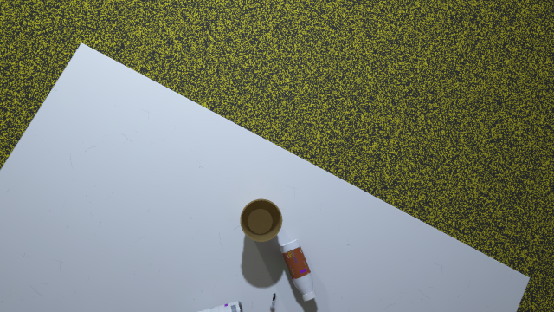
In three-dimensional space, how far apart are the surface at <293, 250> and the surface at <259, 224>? 0.099 m
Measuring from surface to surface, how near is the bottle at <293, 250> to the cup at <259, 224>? 0.034 m
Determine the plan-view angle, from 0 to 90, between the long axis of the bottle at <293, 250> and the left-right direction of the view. 68 deg
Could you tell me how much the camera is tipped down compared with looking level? 80 deg
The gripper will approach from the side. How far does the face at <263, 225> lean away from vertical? 89 deg
